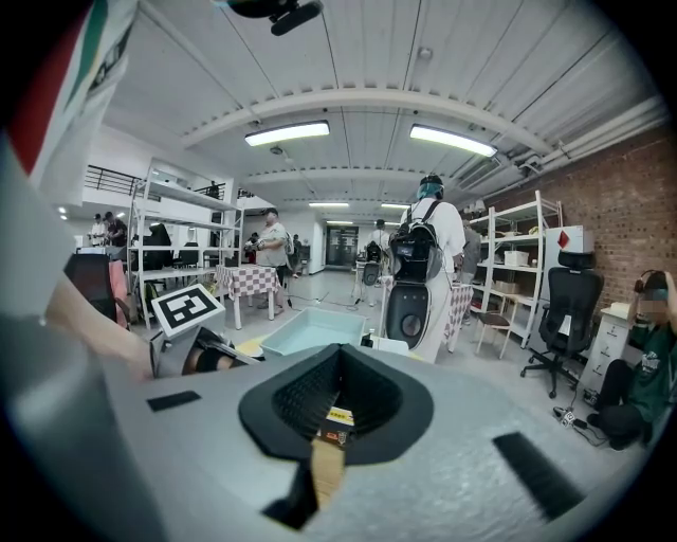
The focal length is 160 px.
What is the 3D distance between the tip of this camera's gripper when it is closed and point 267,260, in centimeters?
246.8

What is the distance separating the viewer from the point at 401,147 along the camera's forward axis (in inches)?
88.81

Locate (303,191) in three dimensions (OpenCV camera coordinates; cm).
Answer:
(-111.0, -222.7, 437.6)

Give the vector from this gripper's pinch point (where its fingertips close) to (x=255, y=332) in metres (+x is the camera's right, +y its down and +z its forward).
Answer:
(-1.059, 0.772, 1.669)

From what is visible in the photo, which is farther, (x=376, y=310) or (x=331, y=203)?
(x=331, y=203)

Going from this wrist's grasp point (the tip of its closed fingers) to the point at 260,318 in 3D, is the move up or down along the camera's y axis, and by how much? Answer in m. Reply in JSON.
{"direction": "down", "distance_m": 0.712}

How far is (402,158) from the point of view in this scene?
8.419 feet

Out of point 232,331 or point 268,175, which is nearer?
point 232,331

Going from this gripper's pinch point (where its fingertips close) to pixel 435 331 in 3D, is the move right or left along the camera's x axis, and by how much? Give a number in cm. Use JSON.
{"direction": "right", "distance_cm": 71.8}

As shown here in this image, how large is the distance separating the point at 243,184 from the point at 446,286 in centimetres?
477.7

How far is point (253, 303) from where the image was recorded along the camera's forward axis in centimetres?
269.9

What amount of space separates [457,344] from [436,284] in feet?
4.513

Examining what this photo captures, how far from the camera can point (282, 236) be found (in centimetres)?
227.3

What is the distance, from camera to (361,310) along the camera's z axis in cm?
281.5

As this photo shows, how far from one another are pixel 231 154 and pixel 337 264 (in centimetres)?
420.8

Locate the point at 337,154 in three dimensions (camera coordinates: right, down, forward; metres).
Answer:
(-0.055, -2.134, 2.659)

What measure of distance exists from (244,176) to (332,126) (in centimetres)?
278.4

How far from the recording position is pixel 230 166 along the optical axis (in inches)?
114.19

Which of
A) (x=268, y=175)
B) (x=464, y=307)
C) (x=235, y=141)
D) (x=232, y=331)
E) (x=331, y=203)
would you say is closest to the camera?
(x=464, y=307)

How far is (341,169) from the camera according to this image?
3199mm

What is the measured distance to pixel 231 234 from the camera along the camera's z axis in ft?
10.310

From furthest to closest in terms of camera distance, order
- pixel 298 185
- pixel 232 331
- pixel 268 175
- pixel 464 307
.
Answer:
1. pixel 298 185
2. pixel 268 175
3. pixel 232 331
4. pixel 464 307

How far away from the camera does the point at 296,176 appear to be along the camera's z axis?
10.935 ft

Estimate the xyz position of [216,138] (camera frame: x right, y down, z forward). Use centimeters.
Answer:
(-210.6, -217.8, 184.2)

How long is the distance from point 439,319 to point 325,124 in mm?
2271

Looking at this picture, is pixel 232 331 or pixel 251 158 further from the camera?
pixel 251 158

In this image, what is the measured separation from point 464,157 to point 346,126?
2.110 m
